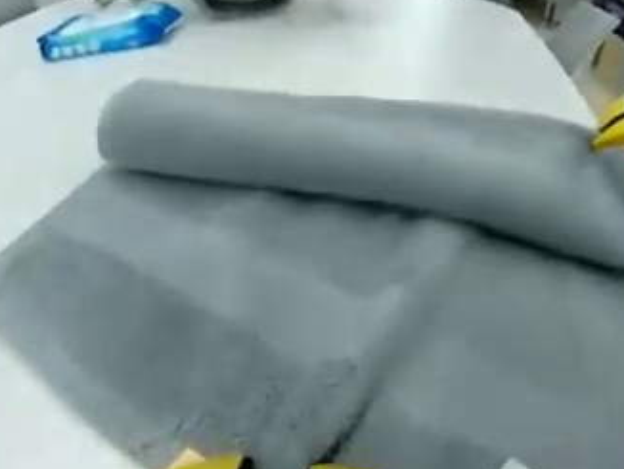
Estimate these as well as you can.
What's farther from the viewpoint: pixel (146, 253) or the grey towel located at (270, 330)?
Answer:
Pixel (146, 253).
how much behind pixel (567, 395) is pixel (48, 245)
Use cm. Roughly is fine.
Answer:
3 cm.
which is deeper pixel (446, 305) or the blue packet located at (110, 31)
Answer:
The blue packet located at (110, 31).
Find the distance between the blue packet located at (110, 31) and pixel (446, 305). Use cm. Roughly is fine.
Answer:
45 cm.
